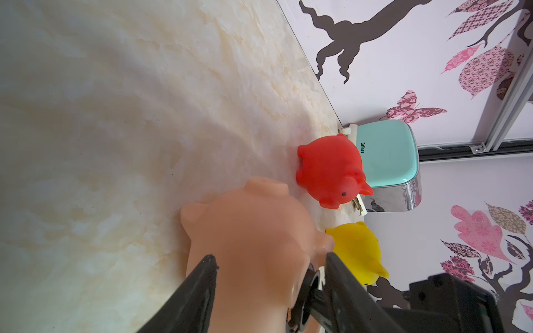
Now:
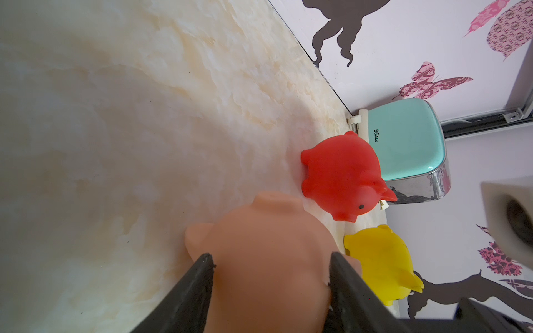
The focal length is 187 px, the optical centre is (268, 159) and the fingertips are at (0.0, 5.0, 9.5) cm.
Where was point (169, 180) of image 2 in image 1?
[202, 138]
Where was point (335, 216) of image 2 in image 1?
[321, 202]
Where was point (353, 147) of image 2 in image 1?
[341, 145]
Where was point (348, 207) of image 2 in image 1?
[332, 194]
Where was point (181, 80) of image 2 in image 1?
[217, 65]
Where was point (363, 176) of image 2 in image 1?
[347, 168]
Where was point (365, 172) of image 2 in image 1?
[349, 165]
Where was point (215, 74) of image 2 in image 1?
[240, 67]
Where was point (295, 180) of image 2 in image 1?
[291, 168]
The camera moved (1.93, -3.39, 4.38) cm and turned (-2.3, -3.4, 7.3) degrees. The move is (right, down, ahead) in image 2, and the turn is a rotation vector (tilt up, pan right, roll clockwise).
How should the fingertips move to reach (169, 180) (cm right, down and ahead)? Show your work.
Match in image 1: (202, 138)
Lens distortion: small
Without the rotation = (202, 138) rotated by (2.3, 3.4, -7.3) degrees = (211, 139)
Shift in x = 211 - 169 = 42 px
Pixels from centre = 211 - 268 = -57 px
Depth = (focal length · move right - pixels from centre · move ahead) / shift = (187 · 1.93 - (-57) · 4.38) / 42 = (360.91 - (-249.66)) / 42 = 610.57 / 42 = 14.5 cm
Right of the camera ≈ -7.8 cm
Down from the camera ≈ 1.5 cm
From the fingertips = (right, down, depth) - fingertips = (-7.8, 1.5, 14.5) - (0.0, 5.0, 9.5) = (-7.8, -3.5, 5.0) cm
Would closing now pinch that exact spot? no
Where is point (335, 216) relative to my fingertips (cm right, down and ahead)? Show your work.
Match in image 1: (321, 202)
Lens distortion: small
Without the rotation = (321, 202) rotated by (2.3, 3.4, -7.3) degrees = (337, 187)
Shift in y = 187 - 216 = -29 px
Pixels from centre = 187 - 159 = 28 px
Depth = (focal length · move down - pixels from centre · move ahead) / shift = (187 · (-3.39) - 28 · 4.38) / (-29) = (-633.93 - 122.64) / (-29) = -756.57 / (-29) = 26.1 cm
Right of the camera ≈ 9.3 cm
Down from the camera ≈ 7.4 cm
From the fingertips = (right, down, depth) - fingertips = (9.3, 7.4, 26.1) - (0.0, 5.0, 9.5) = (9.3, 2.4, 16.6) cm
Would closing now pinch that exact spot? no
